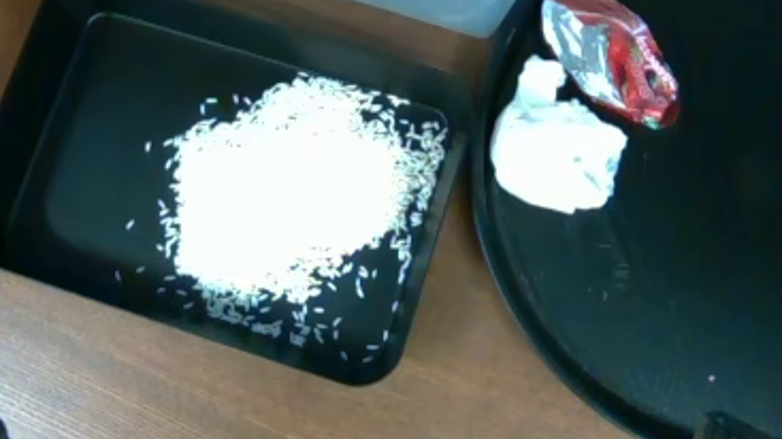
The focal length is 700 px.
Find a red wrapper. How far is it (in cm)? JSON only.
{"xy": [599, 37], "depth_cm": 40.7}
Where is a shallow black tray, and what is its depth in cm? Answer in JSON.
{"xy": [135, 50], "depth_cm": 45.0}
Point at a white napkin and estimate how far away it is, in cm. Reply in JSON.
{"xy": [557, 150], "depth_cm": 40.2}
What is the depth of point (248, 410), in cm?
40.9
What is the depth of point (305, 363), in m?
0.414
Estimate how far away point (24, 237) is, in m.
0.431
